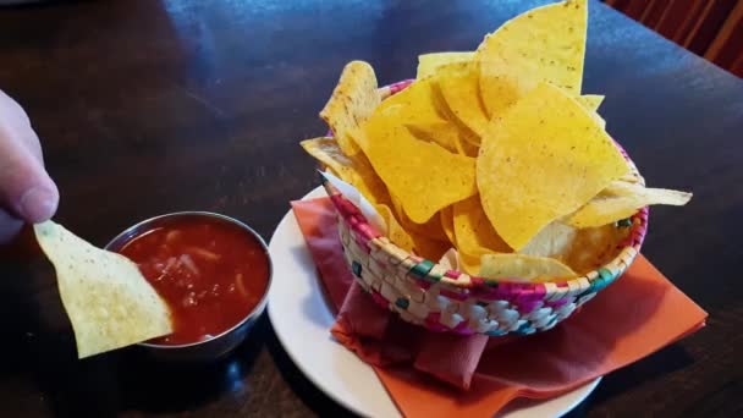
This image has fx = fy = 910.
Prompt: How much is the width of the basket rim?
Response: 6.1in

Prompt: How wide should I open the fingers to get around the red salsa in bowl at [199, 271]?
Response: 3.3in

Prompt: Not the pixel distance, the real one: how far is the basket rim at [485, 282] from the colorful woven basket at [461, 289]?
Response: 0.5in

Prompt: Hey, how wide's the yellow tortilla chip at [543, 164]?
Response: 3.2in

